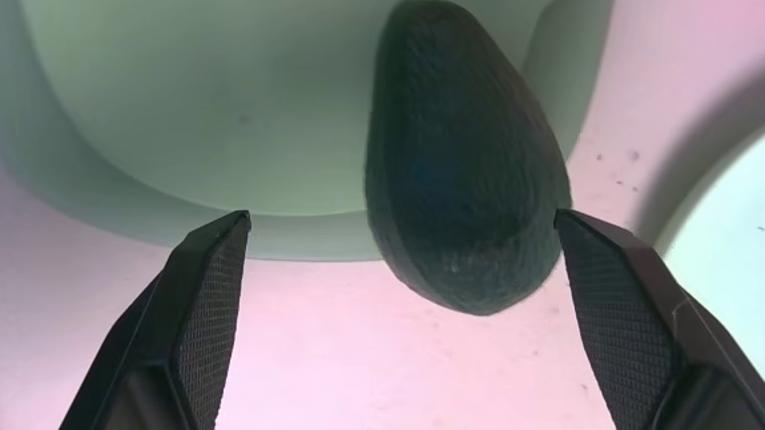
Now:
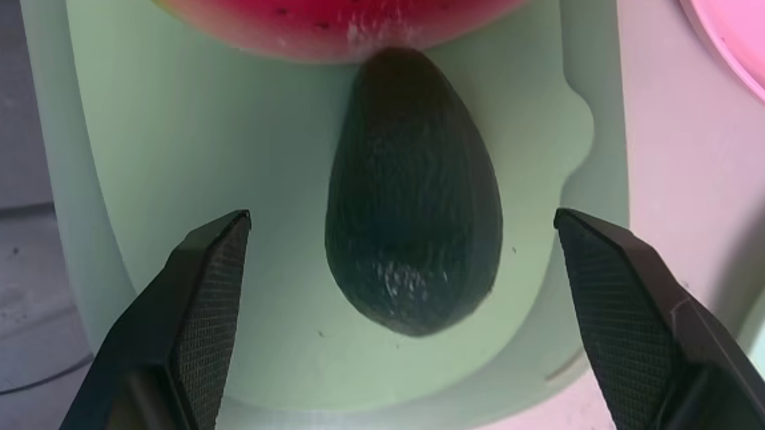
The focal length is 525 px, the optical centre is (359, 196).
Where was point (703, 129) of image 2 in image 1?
out of view
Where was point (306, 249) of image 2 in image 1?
[246, 16]
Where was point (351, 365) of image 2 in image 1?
[273, 164]
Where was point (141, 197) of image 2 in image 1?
out of view
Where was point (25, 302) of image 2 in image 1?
out of view
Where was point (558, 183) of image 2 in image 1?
[540, 5]
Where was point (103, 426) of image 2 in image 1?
on the gripper
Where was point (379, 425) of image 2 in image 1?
[291, 239]
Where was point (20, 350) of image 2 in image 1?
out of view
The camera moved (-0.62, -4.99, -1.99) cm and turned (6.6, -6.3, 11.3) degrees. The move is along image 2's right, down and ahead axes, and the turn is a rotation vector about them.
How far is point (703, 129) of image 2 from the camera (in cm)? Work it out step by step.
Match in image 1: out of view, so can't triangulate
Depth ≈ 18.1 cm
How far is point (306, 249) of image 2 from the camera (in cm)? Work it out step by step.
Match in image 1: (246, 16)
Lens distortion: small
Without the rotation = (246, 16) rotated by (-6.6, 6.3, -11.3) degrees = (282, 102)
Parallax in y = 102 − 249 = -147 px
Pixels from centre = 102 − 196 = -94 px
Depth = (focal length × move down − pixels from centre × move ahead) ÷ parallax = (525 × (-4.99) − (-94) × (-1.99)) ÷ (-147) = (-2619.75 − 187.06) ÷ (-147) = -2806.81 ÷ (-147) = 19.1 cm
